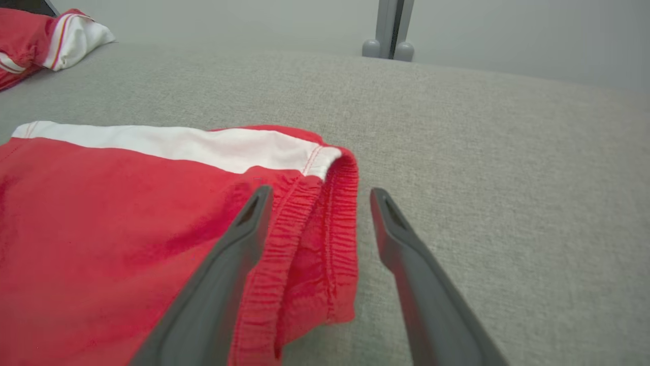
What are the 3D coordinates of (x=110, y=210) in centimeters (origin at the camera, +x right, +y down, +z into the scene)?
(-14.1, 2.0, 16.0)

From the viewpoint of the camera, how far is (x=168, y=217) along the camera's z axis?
15.3cm

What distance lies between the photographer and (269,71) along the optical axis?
27.6 cm

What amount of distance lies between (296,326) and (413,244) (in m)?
0.08

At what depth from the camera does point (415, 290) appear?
0.07 meters

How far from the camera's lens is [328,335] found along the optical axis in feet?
0.42

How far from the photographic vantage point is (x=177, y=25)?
624 millimetres

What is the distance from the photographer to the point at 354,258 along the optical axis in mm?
139

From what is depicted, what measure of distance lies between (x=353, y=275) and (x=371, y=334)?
0.100 feet

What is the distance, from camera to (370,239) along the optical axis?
0.15 meters

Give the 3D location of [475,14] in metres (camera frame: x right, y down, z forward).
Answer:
(0.272, -0.298, 0.434)

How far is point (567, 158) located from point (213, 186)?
0.26m

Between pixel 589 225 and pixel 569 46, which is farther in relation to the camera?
pixel 569 46

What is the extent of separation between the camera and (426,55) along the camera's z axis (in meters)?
0.51

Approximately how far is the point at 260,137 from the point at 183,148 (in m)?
0.06

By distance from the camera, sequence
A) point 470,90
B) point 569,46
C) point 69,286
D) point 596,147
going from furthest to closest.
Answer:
point 569,46 → point 470,90 → point 596,147 → point 69,286

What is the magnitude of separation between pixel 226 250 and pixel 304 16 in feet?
1.89

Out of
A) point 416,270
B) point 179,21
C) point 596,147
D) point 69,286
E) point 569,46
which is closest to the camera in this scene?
point 416,270

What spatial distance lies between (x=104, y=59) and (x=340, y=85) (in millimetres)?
348

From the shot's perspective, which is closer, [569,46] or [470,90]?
[470,90]

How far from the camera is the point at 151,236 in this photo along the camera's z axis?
14.7 cm

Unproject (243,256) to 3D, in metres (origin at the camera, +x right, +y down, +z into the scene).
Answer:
(-0.025, 0.023, 0.076)

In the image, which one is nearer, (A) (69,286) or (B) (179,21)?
(A) (69,286)
